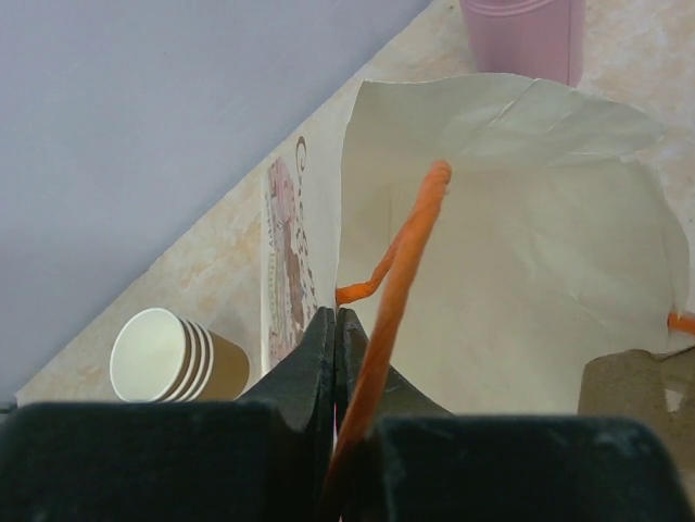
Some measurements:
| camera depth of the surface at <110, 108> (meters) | 0.483 |
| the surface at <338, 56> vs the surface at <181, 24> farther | surface at <338, 56> |
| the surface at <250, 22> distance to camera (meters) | 0.504 |
